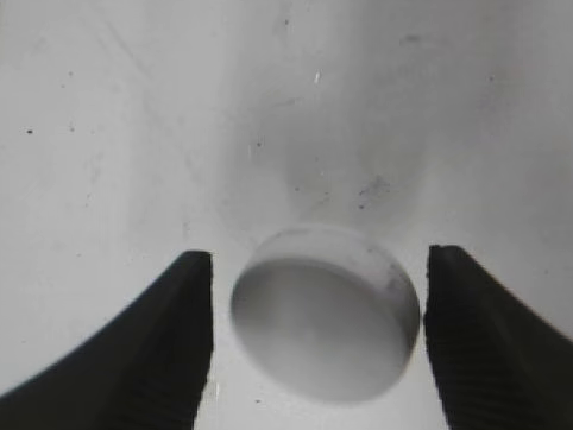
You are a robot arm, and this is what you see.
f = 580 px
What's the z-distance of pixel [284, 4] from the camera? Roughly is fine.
~16 cm

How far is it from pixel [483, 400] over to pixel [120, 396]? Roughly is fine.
~5 cm

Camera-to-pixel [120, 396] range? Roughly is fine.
~7 cm

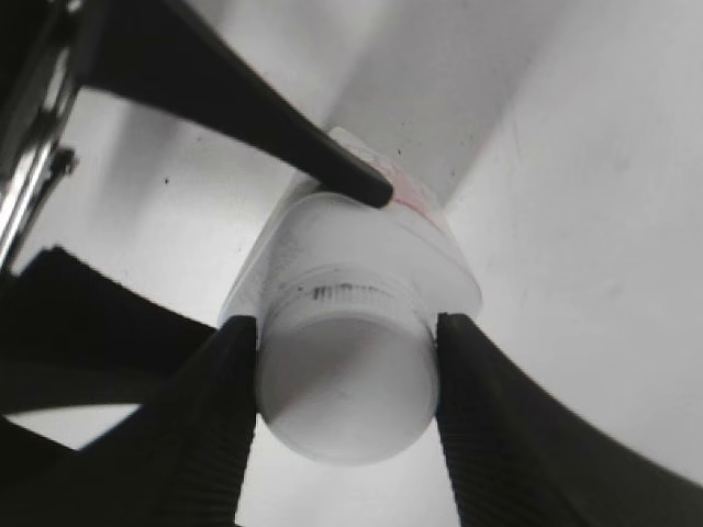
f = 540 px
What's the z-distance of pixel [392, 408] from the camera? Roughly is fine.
~11 cm

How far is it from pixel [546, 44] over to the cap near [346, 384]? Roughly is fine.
~16 cm

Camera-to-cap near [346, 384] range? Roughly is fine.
~11 cm

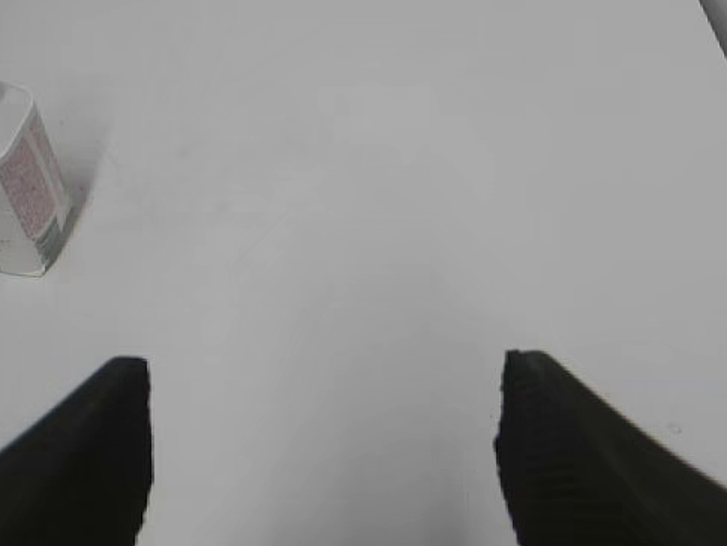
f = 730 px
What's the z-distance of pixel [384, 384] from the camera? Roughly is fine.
~39 cm

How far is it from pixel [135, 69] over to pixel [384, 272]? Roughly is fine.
~24 cm

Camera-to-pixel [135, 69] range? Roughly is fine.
~51 cm

